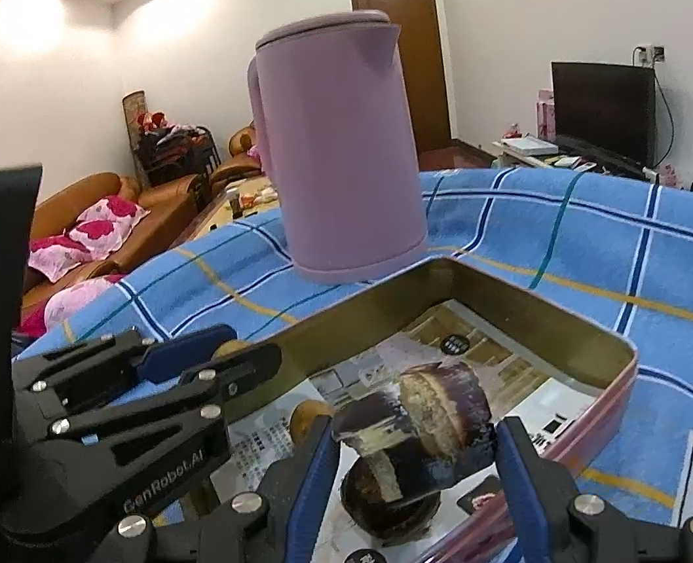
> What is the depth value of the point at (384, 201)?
Maybe 13.0 inches.
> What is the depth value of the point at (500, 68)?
Maybe 104.3 inches.
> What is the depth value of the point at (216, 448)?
Maybe 4.5 inches.
